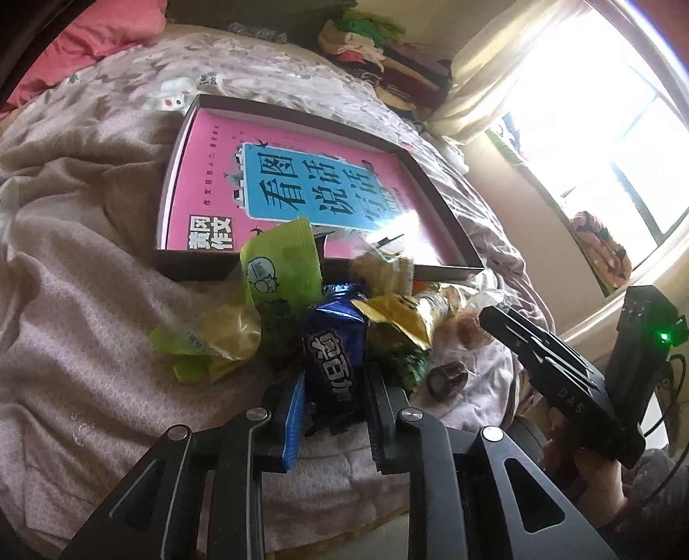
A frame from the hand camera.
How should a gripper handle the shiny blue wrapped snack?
It should close gently around the middle of the wrapper so that the contents are not crushed.
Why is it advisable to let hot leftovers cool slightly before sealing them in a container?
Doing so reduces the steam that would otherwise condense inside the container and make the food soggy.
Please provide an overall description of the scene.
Several packaged snacks lie on a rumpled, patterned bed cover in front of a shallow box with a pink and blue panel bearing Chinese characters. Black gripper jaws extend in from the bottom, and a hand is visible near another black device on the right. Folded fabrics are stacked in the background near a bright, curtained window.
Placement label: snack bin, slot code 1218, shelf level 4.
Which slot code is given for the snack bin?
Slot code 1218.
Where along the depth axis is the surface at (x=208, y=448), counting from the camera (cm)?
6 cm
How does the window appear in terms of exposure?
Very bright and overexposed.
